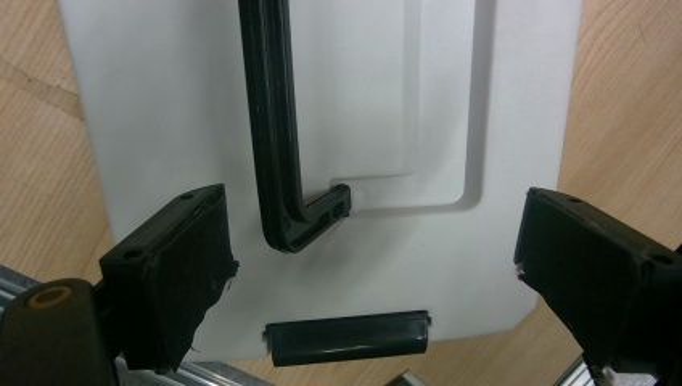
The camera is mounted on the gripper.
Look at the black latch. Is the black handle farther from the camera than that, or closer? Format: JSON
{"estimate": "closer"}
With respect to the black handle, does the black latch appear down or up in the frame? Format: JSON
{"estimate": "down"}
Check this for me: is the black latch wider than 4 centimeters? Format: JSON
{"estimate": false}
